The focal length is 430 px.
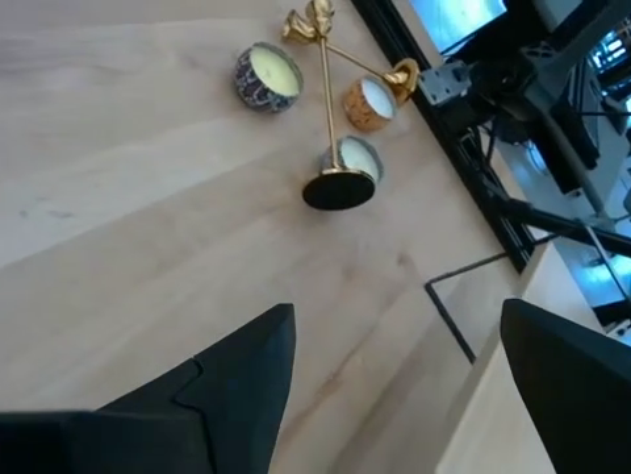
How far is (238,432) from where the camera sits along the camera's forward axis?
0.234 ft

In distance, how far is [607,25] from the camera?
46.5 centimetres

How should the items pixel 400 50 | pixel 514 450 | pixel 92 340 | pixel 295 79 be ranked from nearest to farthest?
pixel 514 450, pixel 92 340, pixel 295 79, pixel 400 50

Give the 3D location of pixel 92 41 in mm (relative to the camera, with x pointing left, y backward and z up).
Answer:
(165, -334, 146)

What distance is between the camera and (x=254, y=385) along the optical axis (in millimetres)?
77

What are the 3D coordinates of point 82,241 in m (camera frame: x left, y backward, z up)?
(0.143, -0.277, -0.003)

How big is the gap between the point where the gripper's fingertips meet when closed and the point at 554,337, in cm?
3.9

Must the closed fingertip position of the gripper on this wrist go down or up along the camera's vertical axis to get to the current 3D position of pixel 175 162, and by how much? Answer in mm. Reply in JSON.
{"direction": "up", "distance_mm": 77}

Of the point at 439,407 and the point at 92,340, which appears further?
the point at 439,407

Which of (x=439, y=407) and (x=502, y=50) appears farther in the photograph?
(x=502, y=50)

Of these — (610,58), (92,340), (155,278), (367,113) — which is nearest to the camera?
(92,340)

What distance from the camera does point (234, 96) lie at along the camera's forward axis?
1.310ft

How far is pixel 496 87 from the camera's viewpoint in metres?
0.537

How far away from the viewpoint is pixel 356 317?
0.391m

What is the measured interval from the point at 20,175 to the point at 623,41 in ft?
11.809

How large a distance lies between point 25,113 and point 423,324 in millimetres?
378

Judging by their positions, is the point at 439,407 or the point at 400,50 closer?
the point at 439,407

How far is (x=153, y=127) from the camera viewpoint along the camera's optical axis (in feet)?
1.106

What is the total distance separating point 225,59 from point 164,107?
0.094 metres

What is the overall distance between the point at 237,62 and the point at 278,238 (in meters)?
0.165

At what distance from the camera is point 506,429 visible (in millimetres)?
229

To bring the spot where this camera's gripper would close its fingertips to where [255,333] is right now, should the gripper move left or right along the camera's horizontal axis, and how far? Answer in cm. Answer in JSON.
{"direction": "left", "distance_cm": 3.3}

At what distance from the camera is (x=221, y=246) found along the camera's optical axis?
334 millimetres

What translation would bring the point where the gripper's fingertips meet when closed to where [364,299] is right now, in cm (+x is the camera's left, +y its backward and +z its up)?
(-2.7, -29.8, -4.0)

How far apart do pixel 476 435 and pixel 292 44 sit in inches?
16.89

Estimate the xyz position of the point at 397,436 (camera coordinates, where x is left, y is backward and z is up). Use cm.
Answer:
(-7.3, -36.7, -17.6)
